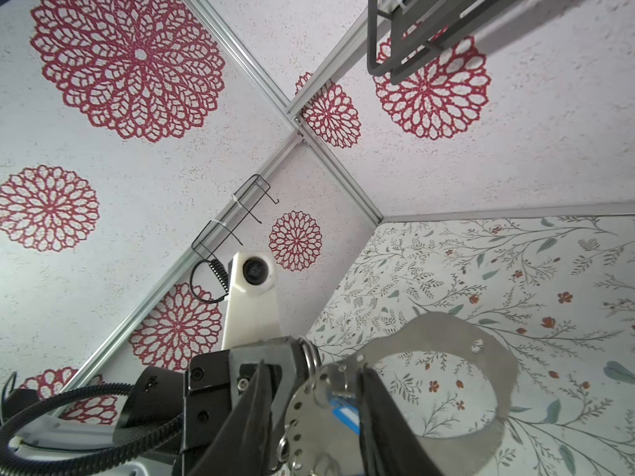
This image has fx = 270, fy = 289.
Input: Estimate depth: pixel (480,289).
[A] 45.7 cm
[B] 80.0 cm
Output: [A] 45.7 cm
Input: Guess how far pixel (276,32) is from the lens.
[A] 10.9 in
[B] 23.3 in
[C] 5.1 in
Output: [B] 23.3 in
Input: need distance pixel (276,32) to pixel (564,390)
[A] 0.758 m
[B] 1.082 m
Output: [A] 0.758 m
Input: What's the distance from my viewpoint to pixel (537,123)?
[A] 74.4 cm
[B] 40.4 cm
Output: [B] 40.4 cm
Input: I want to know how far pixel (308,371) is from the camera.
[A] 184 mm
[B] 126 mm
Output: [B] 126 mm
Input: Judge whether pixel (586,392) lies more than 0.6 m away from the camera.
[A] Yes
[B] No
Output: [B] No
